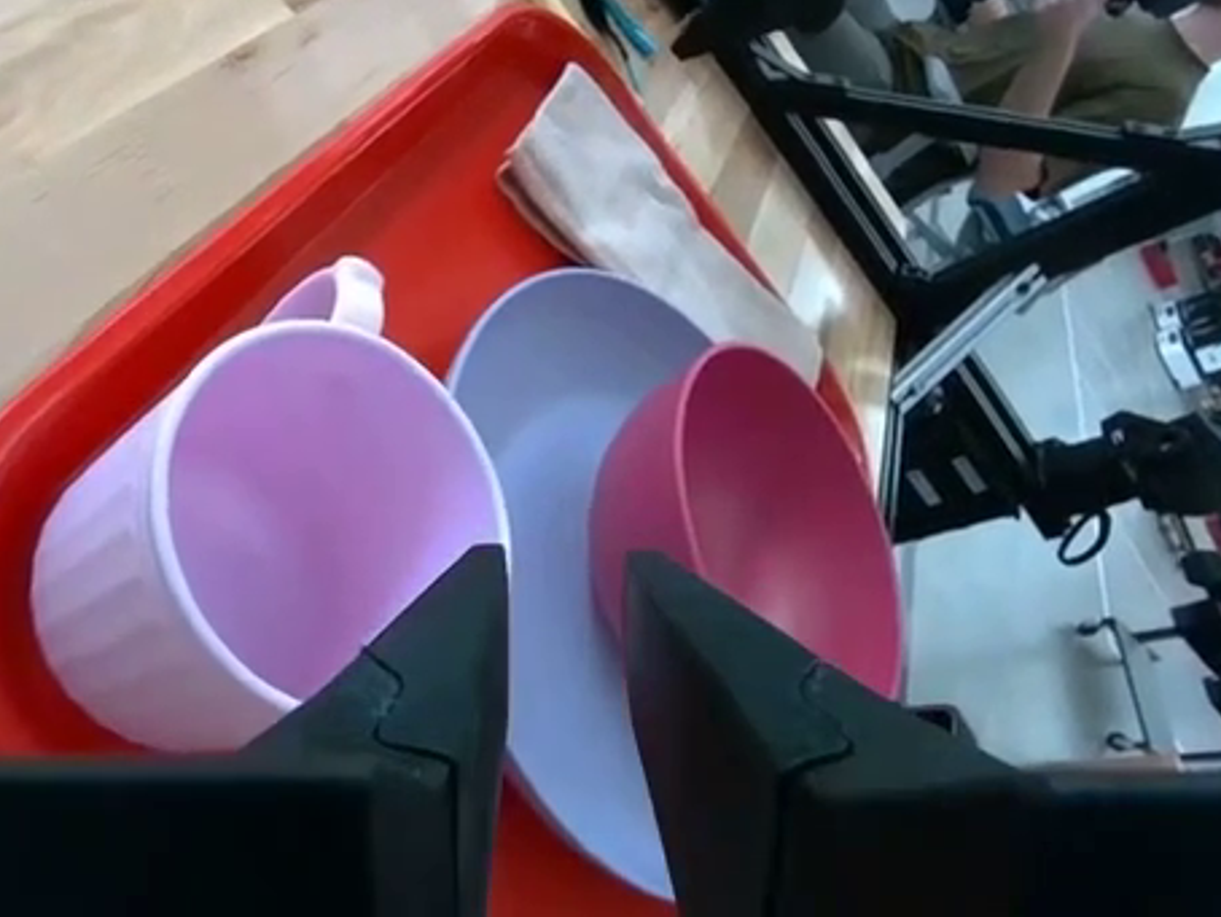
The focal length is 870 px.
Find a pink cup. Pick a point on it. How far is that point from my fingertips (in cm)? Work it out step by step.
Where the fingertips would meet: pixel (578, 592), depth ≈ 11.0 cm
Pink cup: pixel (272, 512), depth ≈ 25.1 cm
Forward = object depth - fingertip depth = 25.1 - 11.0 = 14.1 cm
Right of the fingertips ≈ -7.5 cm
Down from the fingertips ≈ 0.2 cm
Distance = √(forward² + right² + down²) = √(14.1² + (-7.5)² + 0.2²) = 16.0 cm
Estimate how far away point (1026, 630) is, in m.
3.43
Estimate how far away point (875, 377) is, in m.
0.68
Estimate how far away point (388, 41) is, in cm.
39.8
